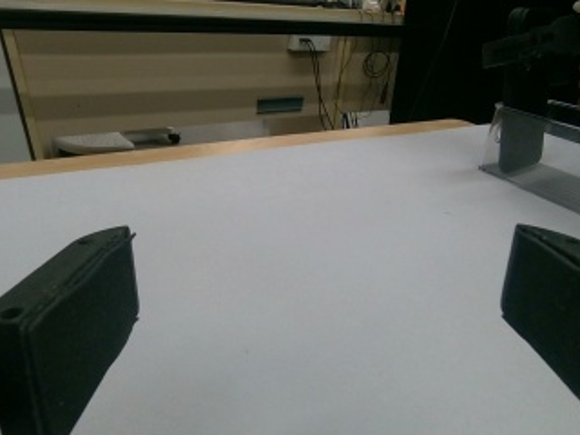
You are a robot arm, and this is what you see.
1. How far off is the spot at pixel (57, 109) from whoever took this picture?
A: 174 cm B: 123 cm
B
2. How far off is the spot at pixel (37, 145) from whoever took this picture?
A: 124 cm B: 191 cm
A
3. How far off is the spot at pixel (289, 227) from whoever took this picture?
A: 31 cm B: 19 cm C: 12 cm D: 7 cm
A
